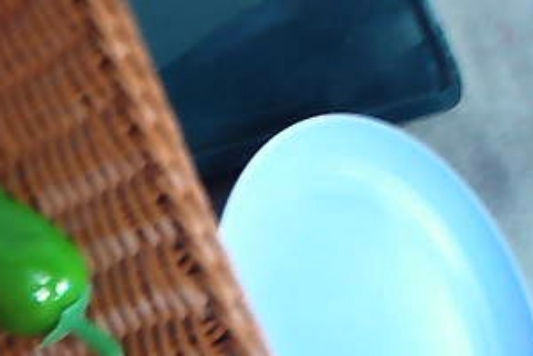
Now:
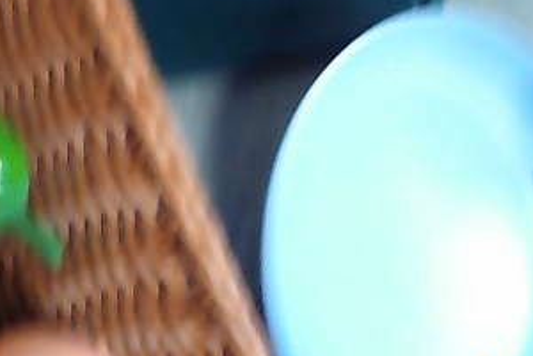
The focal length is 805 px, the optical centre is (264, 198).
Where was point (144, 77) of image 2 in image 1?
[191, 181]
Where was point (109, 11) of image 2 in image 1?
[157, 120]
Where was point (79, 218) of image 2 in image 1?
[135, 317]
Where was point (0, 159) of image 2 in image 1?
[63, 267]
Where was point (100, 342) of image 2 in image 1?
out of view
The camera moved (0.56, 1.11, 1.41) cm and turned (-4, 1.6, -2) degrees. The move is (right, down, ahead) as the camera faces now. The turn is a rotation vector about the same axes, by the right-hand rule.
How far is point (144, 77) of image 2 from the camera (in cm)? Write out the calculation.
In image 1: (191, 181)
Lens distortion: small
Corrected for the turn = (191, 181) rotated by (4, -1.6, 2) degrees = (170, 122)
Shift in y = 122 - 77 = 45 px
Pixels from centre = 122 - 198 = -76 px
Depth = (focal length × move down - pixels from centre × move ahead) / shift = (805 × 1.11 - (-76) × 1.41) / 45 = (893.55 - (-107.16)) / 45 = 1000.71 / 45 = 22.2 cm
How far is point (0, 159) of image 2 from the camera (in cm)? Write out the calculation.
In image 1: (63, 267)
Lens distortion: small
Corrected for the turn = (63, 267) rotated by (4, -1.6, 2) degrees = (38, 203)
Shift in y = 203 - 159 = 44 px
Pixels from centre = 203 - 198 = 5 px
Depth = (focal length × move down - pixels from centre × move ahead) / shift = (805 × 1.11 - 5 × 1.41) / 44 = (893.55 - 7.05) / 44 = 886.5 / 44 = 20.1 cm
